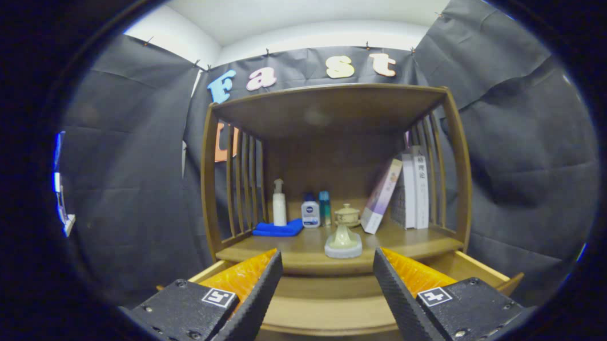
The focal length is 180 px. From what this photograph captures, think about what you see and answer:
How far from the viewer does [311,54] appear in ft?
3.701

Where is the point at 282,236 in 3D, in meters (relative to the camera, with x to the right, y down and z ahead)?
(-0.065, 0.215, 0.492)

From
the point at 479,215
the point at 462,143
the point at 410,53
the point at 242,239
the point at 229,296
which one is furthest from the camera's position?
the point at 410,53

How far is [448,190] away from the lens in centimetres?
75.5

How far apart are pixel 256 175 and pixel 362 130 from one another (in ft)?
1.380

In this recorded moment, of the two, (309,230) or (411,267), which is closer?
(411,267)

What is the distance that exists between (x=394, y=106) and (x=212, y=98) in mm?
1338

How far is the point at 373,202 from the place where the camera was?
0.500 meters

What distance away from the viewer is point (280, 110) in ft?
1.444

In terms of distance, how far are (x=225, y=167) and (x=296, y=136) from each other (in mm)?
618

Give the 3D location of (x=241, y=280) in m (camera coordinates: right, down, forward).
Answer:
(-0.042, 0.077, 0.090)

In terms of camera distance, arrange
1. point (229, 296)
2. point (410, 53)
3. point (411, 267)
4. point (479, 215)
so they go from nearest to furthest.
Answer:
point (229, 296) → point (411, 267) → point (479, 215) → point (410, 53)

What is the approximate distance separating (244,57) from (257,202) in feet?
4.944

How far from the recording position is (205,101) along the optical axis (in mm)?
1172

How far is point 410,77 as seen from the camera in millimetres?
945

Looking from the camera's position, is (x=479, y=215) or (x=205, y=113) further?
(x=205, y=113)

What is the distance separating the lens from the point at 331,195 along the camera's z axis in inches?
25.12

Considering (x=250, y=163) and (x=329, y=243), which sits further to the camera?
(x=250, y=163)

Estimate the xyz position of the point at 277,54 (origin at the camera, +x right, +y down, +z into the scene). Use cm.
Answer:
(-25.8, -108.1, 118.9)

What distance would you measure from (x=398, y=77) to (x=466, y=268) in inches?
50.03

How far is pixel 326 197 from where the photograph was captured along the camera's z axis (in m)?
0.599

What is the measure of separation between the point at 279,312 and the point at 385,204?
39.8 centimetres

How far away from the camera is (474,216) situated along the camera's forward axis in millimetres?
577
